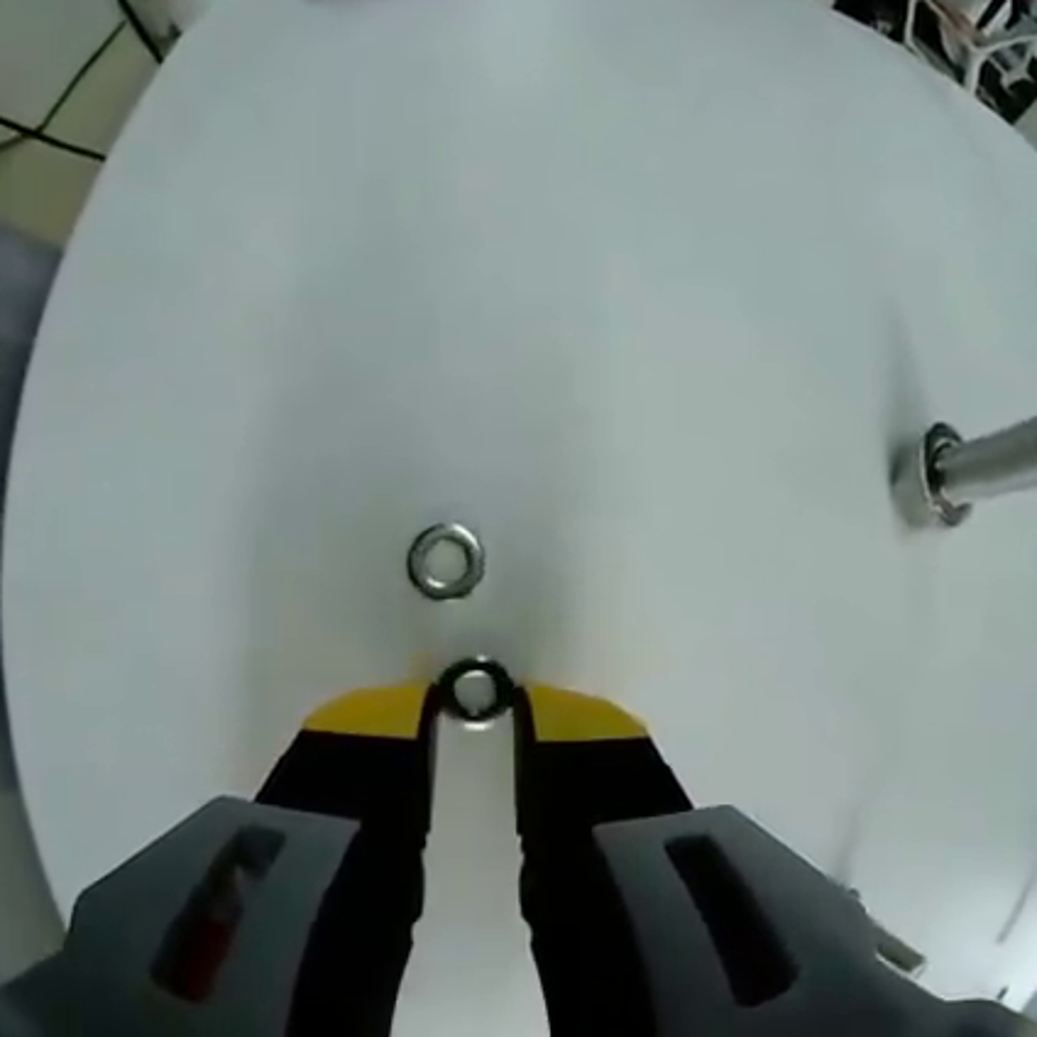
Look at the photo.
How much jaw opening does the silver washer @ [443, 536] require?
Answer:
~0.8 inches
